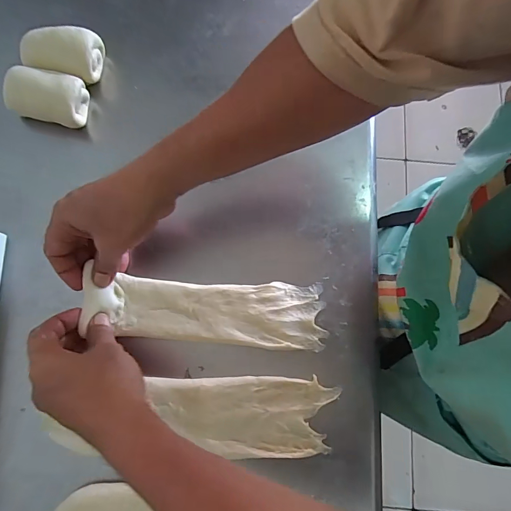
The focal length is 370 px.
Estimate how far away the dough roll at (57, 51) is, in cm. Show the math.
Opposite edges: (21, 39), (103, 64)
True size ≈ 10.1 cm
Size in pixels = √((103 − 21)² + (64 − 39)²) = 86 px
Depth = focal length × true size / size in pixels = 370 × 10.1 / 86 = 43.5 cm
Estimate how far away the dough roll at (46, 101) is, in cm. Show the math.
Opposite edges: (3, 86), (89, 106)
True size ≈ 10.0 cm
Size in pixels = √((89 − 3)² + (106 − 86)²) = 88 px
Depth = focal length × true size / size in pixels = 370 × 10.0 / 88 = 42.0 cm
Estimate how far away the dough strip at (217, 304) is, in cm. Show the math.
Opposite edges: (83, 297), (318, 314)
True size ≈ 24.2 cm
Size in pixels = √((318 − 83)² + (314 − 297)²) = 236 px
Depth = focal length × true size / size in pixels = 370 × 24.2 / 236 = 37.9 cm
